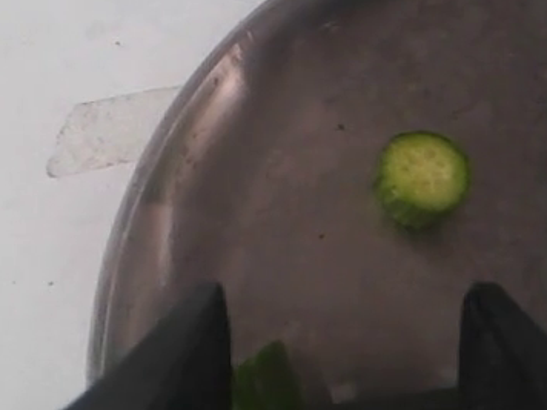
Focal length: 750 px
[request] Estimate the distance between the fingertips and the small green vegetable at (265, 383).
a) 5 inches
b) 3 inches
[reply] b
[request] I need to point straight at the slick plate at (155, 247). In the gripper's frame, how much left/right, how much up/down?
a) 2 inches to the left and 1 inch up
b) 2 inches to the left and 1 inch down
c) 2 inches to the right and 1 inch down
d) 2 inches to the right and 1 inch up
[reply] b
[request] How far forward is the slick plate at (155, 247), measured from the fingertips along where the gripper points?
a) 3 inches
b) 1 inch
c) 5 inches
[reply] a
